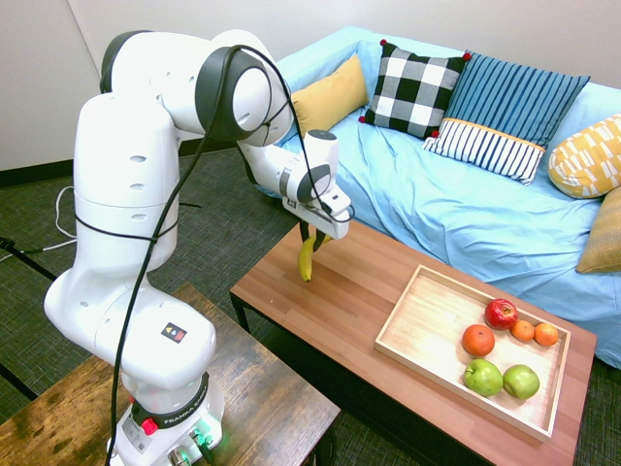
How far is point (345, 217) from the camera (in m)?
0.97
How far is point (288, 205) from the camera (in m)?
1.06
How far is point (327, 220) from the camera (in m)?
0.98
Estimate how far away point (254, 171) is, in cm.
85.7
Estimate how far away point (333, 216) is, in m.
0.95
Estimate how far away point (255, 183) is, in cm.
88.4
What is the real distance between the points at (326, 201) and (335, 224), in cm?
6.8
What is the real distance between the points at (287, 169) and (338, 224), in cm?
20.5
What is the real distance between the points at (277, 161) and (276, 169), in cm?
1.8
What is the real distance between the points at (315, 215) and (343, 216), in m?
0.08
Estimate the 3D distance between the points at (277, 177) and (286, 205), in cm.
22.9
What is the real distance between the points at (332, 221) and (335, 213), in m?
0.05
